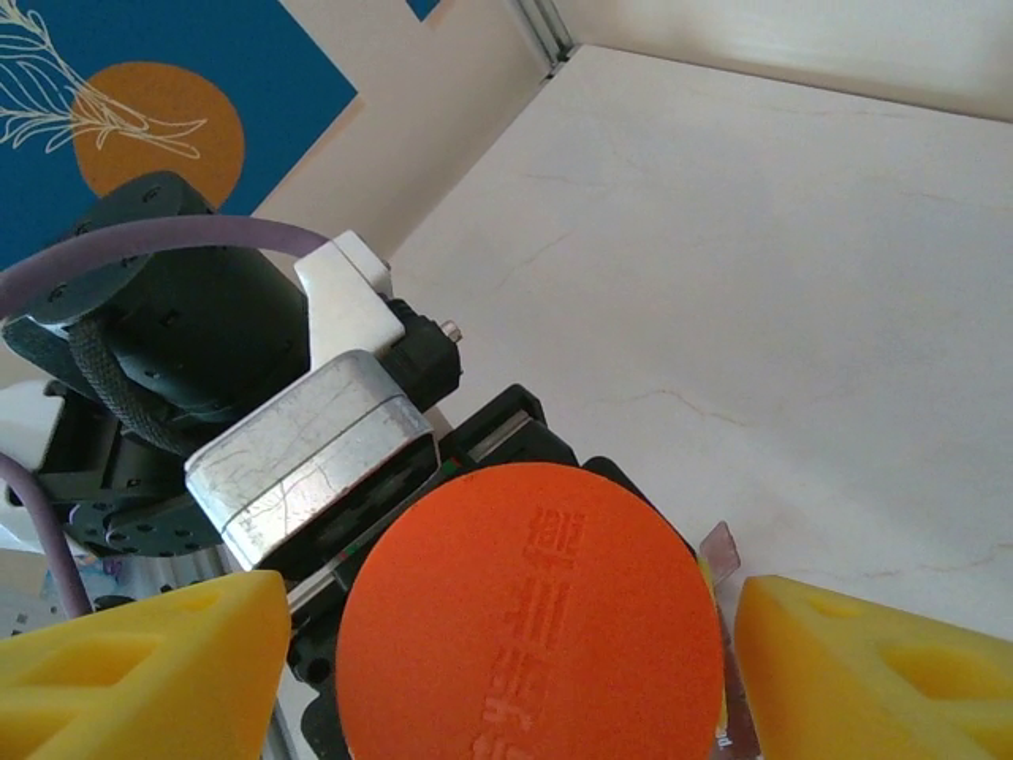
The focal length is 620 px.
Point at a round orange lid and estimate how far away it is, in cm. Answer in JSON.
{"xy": [529, 618], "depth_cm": 7.7}
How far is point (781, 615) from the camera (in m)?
0.079
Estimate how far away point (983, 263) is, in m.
0.395
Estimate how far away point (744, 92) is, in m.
0.573
